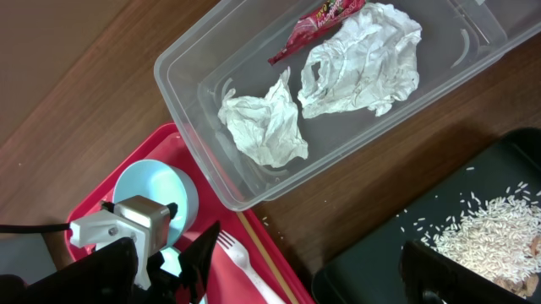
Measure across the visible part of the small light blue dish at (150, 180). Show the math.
Real span ≈ 11.4 cm
Edge pixels: (126, 169), (192, 223)
Span in the image = √((192 - 126)² + (223 - 169)²) = 85 px
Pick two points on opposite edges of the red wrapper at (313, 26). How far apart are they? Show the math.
Real span ≈ 2.9 cm
Edge pixels: (306, 15), (320, 35)
Span in the image = √((320 - 306)² + (35 - 15)²) = 24 px
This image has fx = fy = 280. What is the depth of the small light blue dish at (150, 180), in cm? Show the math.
Depth = focal length · real span / span in the image = 280 · 11.4 / 85 = 37.6 cm
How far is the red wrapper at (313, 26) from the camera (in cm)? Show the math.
Depth = focal length · real span / span in the image = 280 · 2.9 / 24 = 33.8 cm
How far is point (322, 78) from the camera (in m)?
0.32
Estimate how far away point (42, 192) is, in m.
0.48
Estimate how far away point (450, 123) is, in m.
0.29
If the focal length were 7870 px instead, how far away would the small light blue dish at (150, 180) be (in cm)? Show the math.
Depth = focal length · real span / span in the image = 7870 · 11.4 / 85 = 1055.5 cm
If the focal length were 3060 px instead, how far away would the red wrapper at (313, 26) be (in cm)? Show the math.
Depth = focal length · real span / span in the image = 3060 · 2.9 / 24 = 369.8 cm
